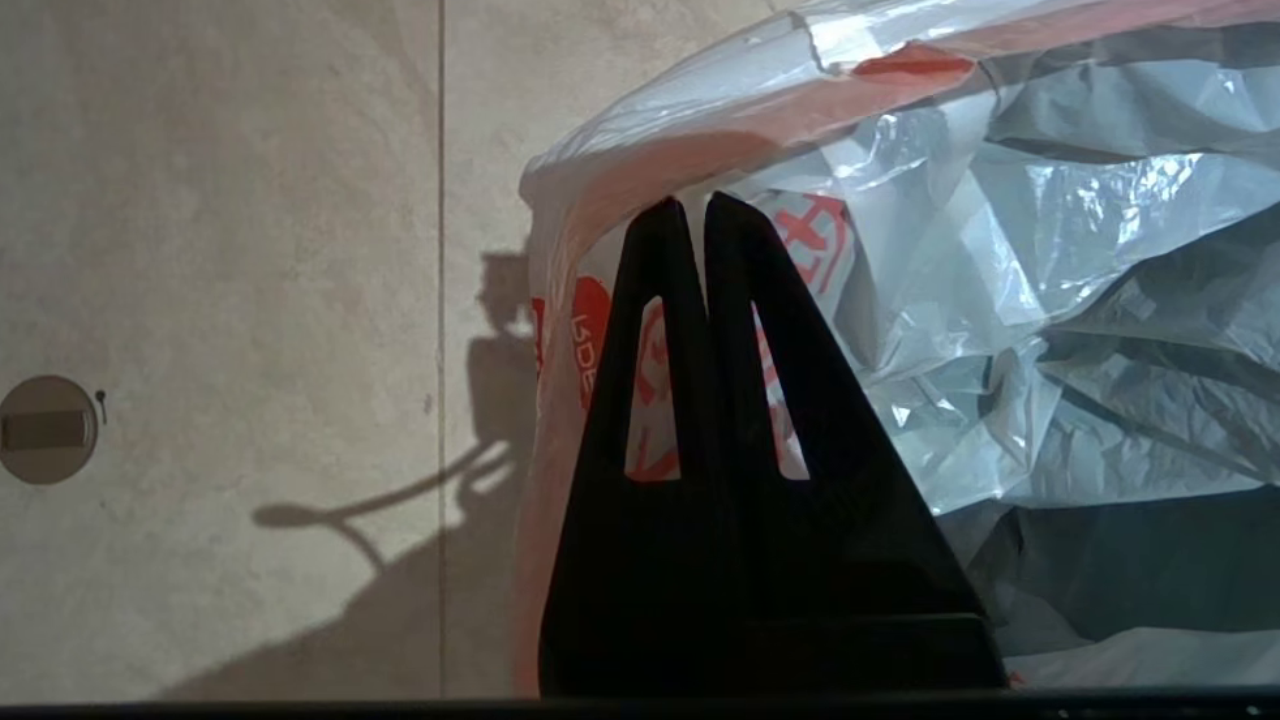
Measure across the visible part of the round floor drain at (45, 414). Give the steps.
True span: about 6.3 cm
Endpoints: (45, 376), (45, 483)
Apparent span = 483 - 376 = 107 px
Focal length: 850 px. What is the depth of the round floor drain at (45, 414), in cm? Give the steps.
Distance = focal length * true span / apparent span = 850 * 6.3 / 107 = 50.0 cm
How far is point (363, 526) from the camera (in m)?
0.488
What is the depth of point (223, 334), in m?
0.499
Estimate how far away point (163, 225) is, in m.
0.502
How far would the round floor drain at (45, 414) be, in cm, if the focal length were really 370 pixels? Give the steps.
Distance = focal length * true span / apparent span = 370 * 6.3 / 107 = 21.8 cm
